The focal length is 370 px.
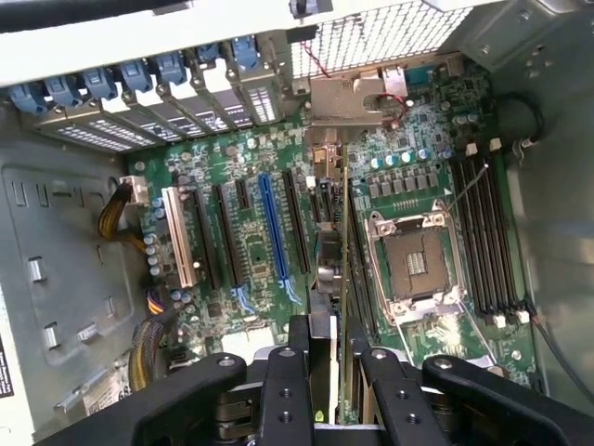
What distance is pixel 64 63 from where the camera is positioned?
0.540 feet

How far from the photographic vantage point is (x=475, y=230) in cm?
31.4

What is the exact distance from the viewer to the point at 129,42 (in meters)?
0.164

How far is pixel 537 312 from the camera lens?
12.10 inches

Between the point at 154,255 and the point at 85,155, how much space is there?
97mm

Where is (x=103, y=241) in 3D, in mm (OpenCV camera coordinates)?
(-146, 11, 275)

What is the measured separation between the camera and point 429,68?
30.3cm

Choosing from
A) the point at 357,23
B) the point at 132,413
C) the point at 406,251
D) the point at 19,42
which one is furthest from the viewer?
the point at 406,251

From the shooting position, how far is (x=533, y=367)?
1.055 ft

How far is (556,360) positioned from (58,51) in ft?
1.290

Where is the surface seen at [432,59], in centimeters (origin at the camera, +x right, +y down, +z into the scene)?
(10.8, -13.4, 28.9)

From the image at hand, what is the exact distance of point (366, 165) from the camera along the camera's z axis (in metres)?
0.316

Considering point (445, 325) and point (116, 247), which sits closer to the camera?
point (116, 247)

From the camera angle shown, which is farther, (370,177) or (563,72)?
(370,177)

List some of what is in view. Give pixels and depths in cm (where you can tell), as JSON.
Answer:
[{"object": "card", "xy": [345, 233]}, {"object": "CPU socket", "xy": [417, 265], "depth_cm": 31.9}]

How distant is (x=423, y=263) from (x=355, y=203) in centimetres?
8.0

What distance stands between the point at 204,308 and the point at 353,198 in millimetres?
163

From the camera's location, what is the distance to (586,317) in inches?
9.98
